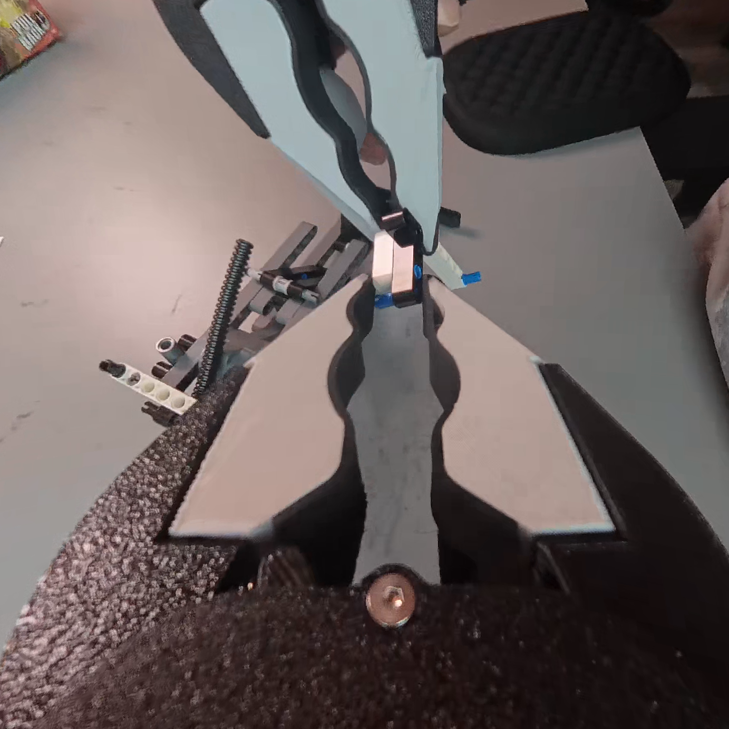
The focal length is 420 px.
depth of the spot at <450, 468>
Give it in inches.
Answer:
Approximately 2.9 inches
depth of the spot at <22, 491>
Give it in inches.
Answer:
Approximately 9.6 inches
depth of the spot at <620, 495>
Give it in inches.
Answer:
Approximately 2.6 inches
